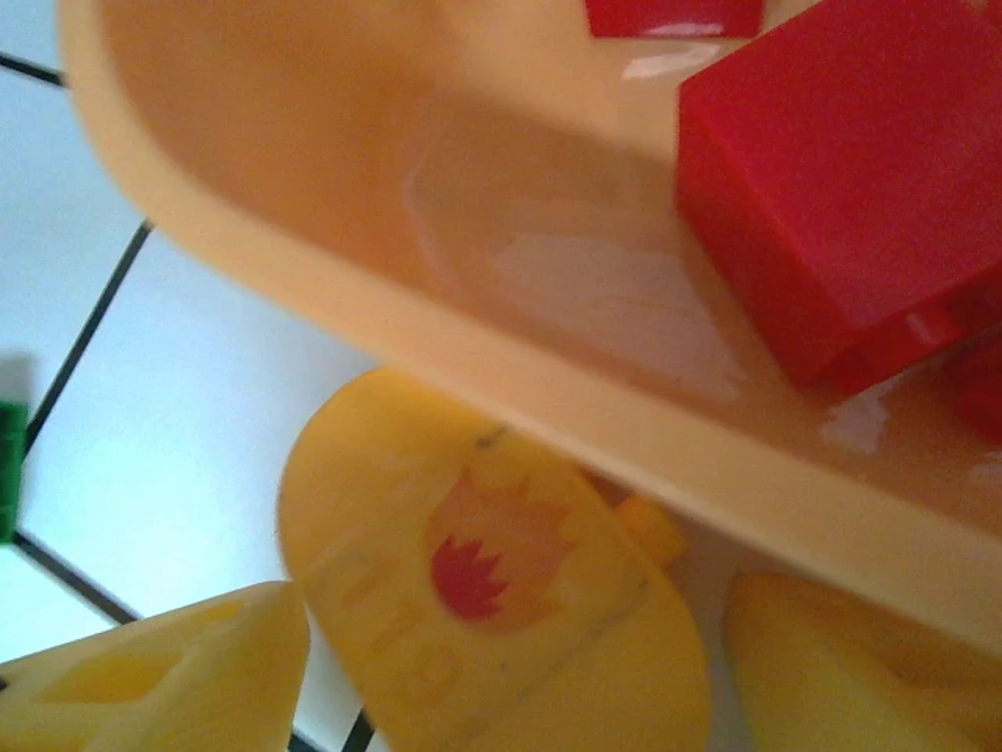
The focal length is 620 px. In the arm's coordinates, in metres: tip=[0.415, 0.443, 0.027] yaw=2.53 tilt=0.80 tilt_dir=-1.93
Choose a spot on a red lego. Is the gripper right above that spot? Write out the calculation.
Red lego: pixel (846, 174)
Where the gripper would land: (514, 611)
Error right in the image ≈ 0.047 m
Error up in the image ≈ 0.049 m
Image right, in the arm's axes = (cos(yaw), sin(yaw)) = (cos(2.53), sin(2.53)) = (-0.819, 0.574)
Image up, in the arm's axes = (-sin(yaw), cos(yaw)) = (-0.574, -0.819)
Move = error right · image right + error up · image up = 0.047 · (-0.819, 0.574) + 0.049 · (-0.574, -0.819) = (-0.067, -0.013) m
Goal = tip + move = (0.415, 0.443) + (-0.067, -0.013) = (0.348, 0.430) m
Distance to move = √((-0.067)² + (-0.013)²) = 0.068 m
Lined up (within 0.02 m)? 0.068 ≥ 0.02, so no
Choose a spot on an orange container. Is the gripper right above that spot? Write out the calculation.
Orange container: pixel (472, 347)
Where the gripper would land: (514, 611)
Error right in the image ≈ 0.011 m (measured parallel to the ground, though from here the point appears left of the landing spot)
Error up in the image ≈ 0.020 m
Image right, in the arm's axes = (cos(yaw), sin(yaw)) = (cos(2.53), sin(2.53)) = (-0.819, 0.574)
Image up, in the arm's axes = (-sin(yaw), cos(yaw)) = (-0.574, -0.819)
Move = error right · image right + error up · image up = 0.011 · (-0.819, 0.574) + 0.020 · (-0.574, -0.819) = (-0.020, -0.010) m
Goal = tip + move = (0.415, 0.443) + (-0.020, -0.010) = (0.395, 0.433) m
Distance to move = √((-0.020)² + (-0.010)²) = 0.022 m
Lined up (within 0.02 m)? 0.022 ≥ 0.02, so no
